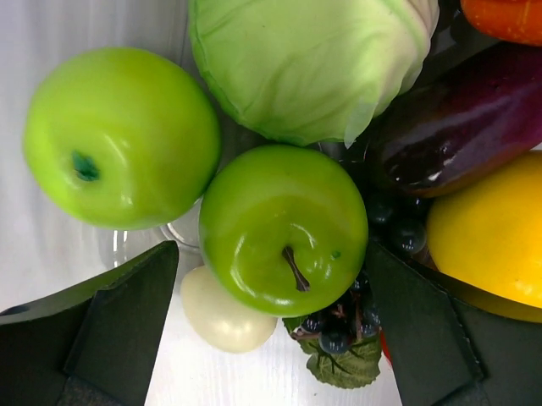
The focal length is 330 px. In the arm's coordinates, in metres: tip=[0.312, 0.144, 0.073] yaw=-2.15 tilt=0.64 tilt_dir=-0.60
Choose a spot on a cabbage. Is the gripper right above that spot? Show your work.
Cabbage: at (305, 68)
Where the gripper would land: (270, 249)
Offset right in the image ≈ 0.013 m
Offset up in the image ≈ 0.072 m
Image right, in the arm's axes = (cos(yaw), sin(yaw)) = (cos(-2.15), sin(-2.15)) = (-0.547, -0.837)
Image up, in the arm's axes = (-sin(yaw), cos(yaw)) = (0.837, -0.547)
Move = offset right × image right + offset up × image up = 0.013 × (-0.547, -0.837) + 0.072 × (0.837, -0.547) = (0.053, -0.050) m
New position = tip + move = (0.312, 0.144) + (0.053, -0.050) = (0.365, 0.094) m
Length of the move = √(0.053² + (-0.050)²) = 0.073 m
Lined up (within 0.02 m)? 0.073 ≥ 0.02, so no
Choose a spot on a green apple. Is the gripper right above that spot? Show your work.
Green apple: at (284, 228)
Where the gripper would land: (270, 249)
Offset right in the image ≈ 0.005 m
Offset up in the image ≈ 0.015 m
Image right, in the arm's axes = (cos(yaw), sin(yaw)) = (cos(-2.15), sin(-2.15)) = (-0.547, -0.837)
Image up, in the arm's axes = (-sin(yaw), cos(yaw)) = (0.837, -0.547)
Move = offset right × image right + offset up × image up = 0.005 × (-0.547, -0.837) + 0.015 × (0.837, -0.547) = (0.010, -0.012) m
New position = tip + move = (0.312, 0.144) + (0.010, -0.012) = (0.322, 0.132) m
Length of the move = √(0.010² + (-0.012)²) = 0.016 m
Lined up (within 0.02 m)? 0.016 < 0.02, so yes
